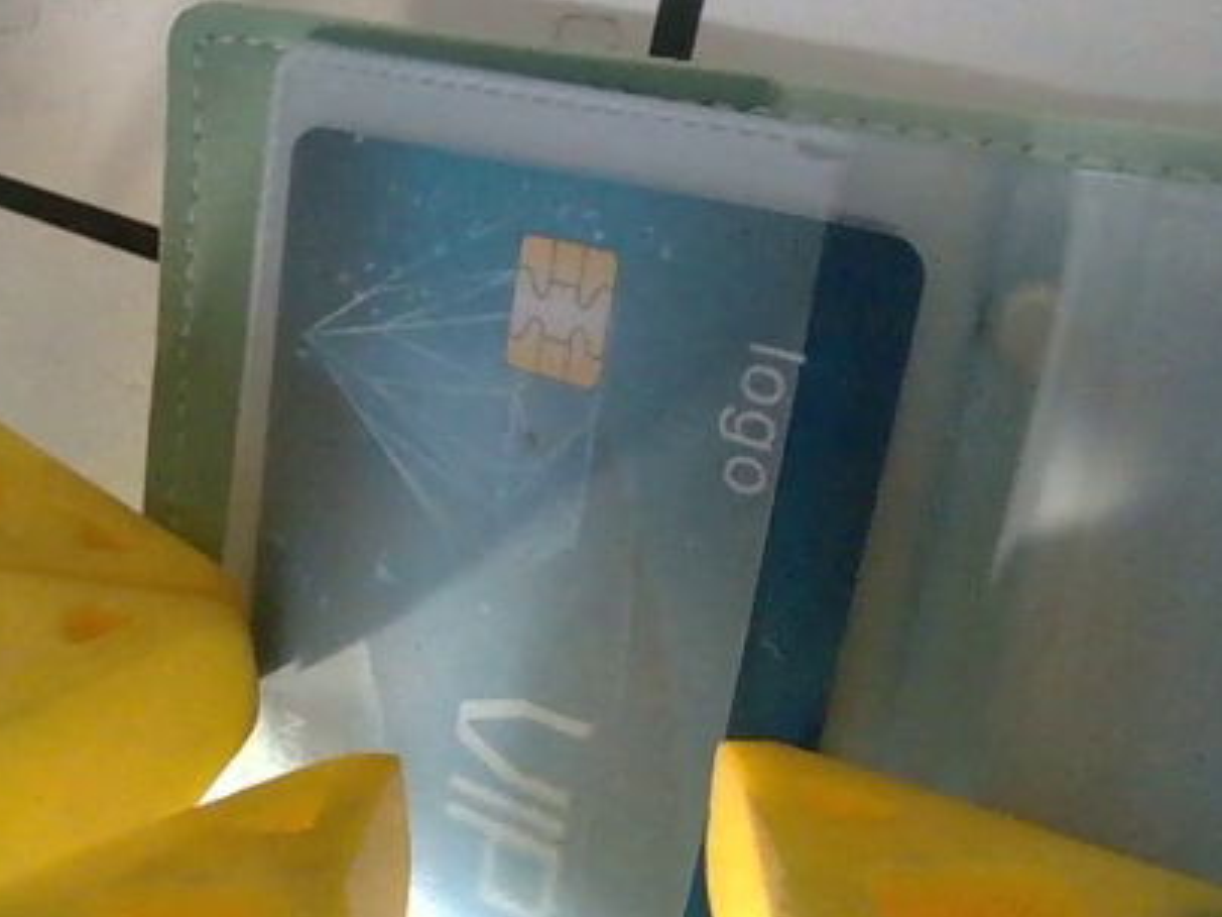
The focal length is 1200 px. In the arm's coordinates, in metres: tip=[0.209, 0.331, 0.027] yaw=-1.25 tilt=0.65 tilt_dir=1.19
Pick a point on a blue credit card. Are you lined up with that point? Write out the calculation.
Blue credit card: at (582, 413)
Spot straight below the gripper: (599, 781)
Gap right in the image: about 0.000 m
Gap up in the image: about 0.031 m
Image right, in the arm's axes = (cos(yaw), sin(yaw)) = (cos(-1.25), sin(-1.25)) = (0.315, -0.949)
Image up, in the arm's axes = (-sin(yaw), cos(yaw)) = (0.949, 0.315)
Move = gap right * image right + gap up * image up = 0.000 * (0.315, -0.949) + 0.031 * (0.949, 0.315) = (0.029, 0.010) m
Goal = tip + move = (0.209, 0.331) + (0.029, 0.010) = (0.238, 0.341) m
Length of the move = sqrt(0.029^2 + 0.010^2) = 0.031 m
Lined up (within 0.02 m)? 0.031 >= 0.02, so no
